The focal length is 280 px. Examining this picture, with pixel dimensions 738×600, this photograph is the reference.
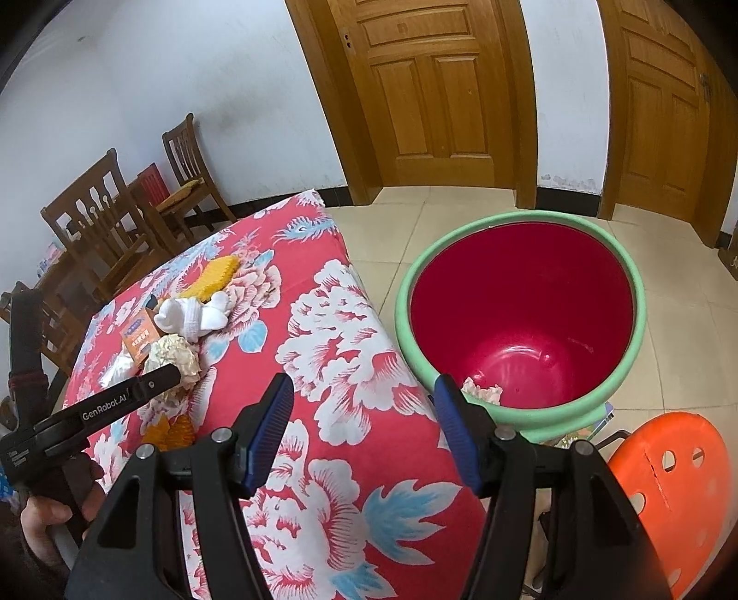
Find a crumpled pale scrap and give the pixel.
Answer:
(481, 393)

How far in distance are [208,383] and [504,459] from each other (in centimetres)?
24.1

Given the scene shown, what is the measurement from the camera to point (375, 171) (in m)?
1.518

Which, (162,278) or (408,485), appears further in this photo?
(162,278)

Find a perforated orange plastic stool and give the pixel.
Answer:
(669, 489)

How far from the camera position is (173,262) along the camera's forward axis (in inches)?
17.16

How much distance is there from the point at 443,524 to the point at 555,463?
0.091 meters

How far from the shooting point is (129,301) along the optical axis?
1.310 feet

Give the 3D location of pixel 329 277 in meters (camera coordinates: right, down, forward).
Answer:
(-0.036, -0.028, 0.276)

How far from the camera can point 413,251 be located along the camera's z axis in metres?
1.159

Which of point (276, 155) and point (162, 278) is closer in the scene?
point (162, 278)

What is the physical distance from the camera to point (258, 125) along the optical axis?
1.306 meters

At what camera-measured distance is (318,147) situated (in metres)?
1.342

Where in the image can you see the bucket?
(637, 295)

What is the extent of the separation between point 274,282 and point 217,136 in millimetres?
1774

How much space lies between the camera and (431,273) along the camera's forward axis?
30.8 cm

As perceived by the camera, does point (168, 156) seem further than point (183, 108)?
Yes

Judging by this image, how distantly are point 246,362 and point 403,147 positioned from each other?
1512mm

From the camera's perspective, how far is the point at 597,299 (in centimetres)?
25.0

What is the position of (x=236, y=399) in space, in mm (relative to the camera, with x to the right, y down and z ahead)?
(-105, 75, 204)
